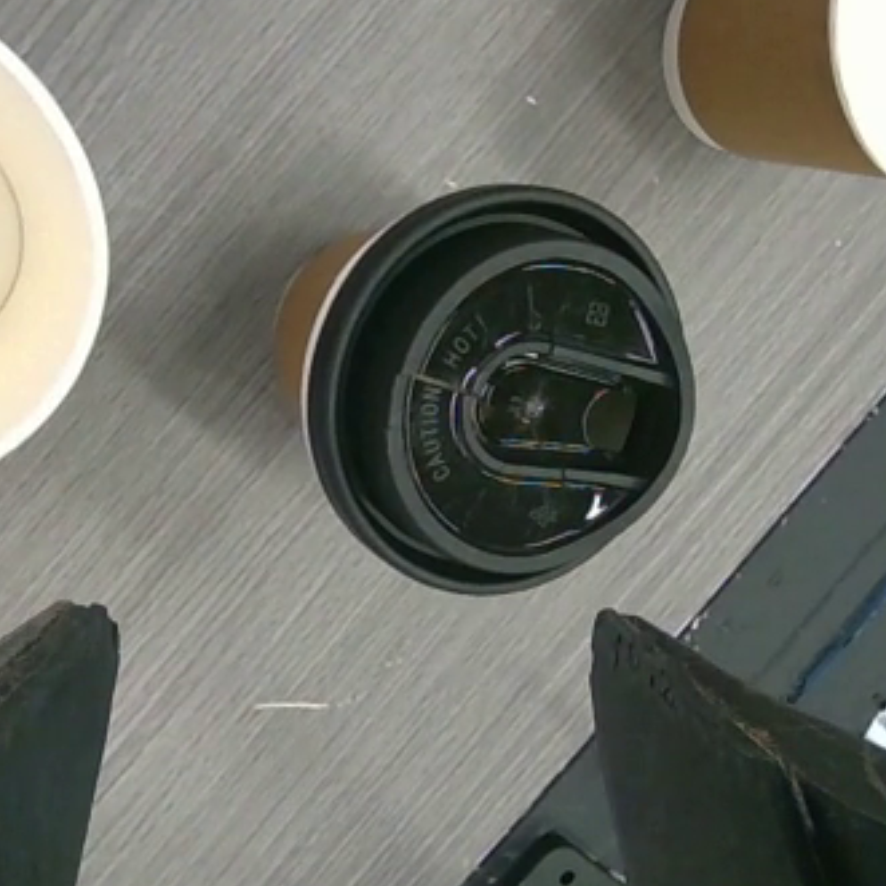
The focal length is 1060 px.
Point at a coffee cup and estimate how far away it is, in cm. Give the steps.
Location: (485, 360)
Edge pixels: (313, 462), (678, 316)
Span in the image = sqrt((678 - 313)^2 + (462 - 316)^2) = 393 px
Physical span ≈ 8.0 cm
Depth = focal length * physical span / span in the image = 1060 * 8.0 / 393 = 21.6 cm
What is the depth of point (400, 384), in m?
0.201
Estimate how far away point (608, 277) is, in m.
0.209
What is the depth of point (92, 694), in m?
0.137
